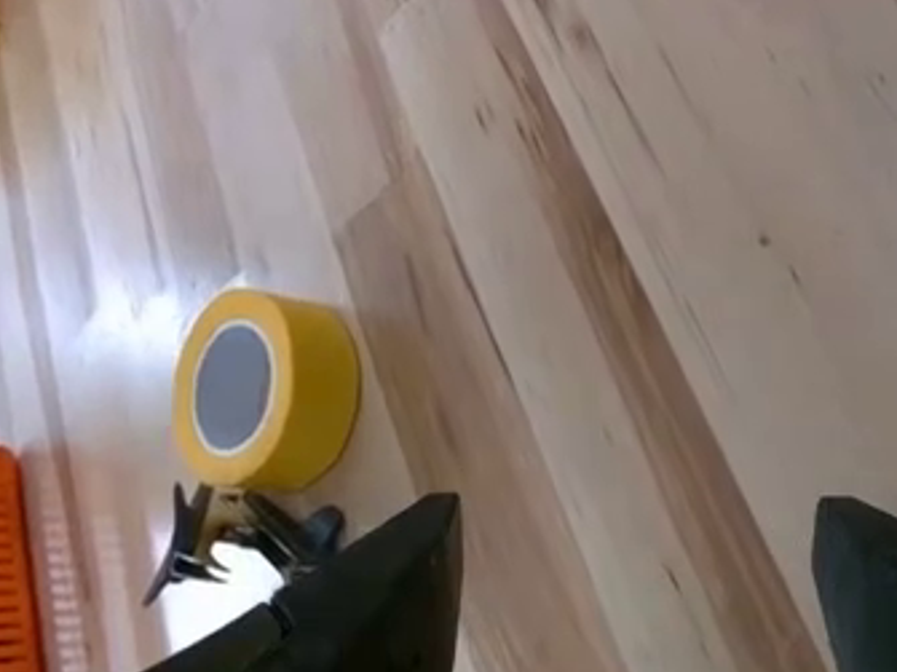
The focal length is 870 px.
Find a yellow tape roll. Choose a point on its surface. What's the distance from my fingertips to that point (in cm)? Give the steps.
Where the fingertips would meet: pixel (644, 554), depth ≈ 11.0 cm
Yellow tape roll: pixel (269, 368), depth ≈ 25.4 cm
Ahead = object depth - fingertip depth = 25.4 - 11.0 = 14.4 cm
Right of the fingertips ≈ -9.6 cm
Down from the fingertips ≈ -2.9 cm
Straight-line distance = √(ahead² + right² + down²) = √(14.4² + (-9.6)² + (-2.9)²) = 17.5 cm
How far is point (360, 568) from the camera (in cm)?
8.3
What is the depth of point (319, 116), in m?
0.291
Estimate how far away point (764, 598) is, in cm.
18.5
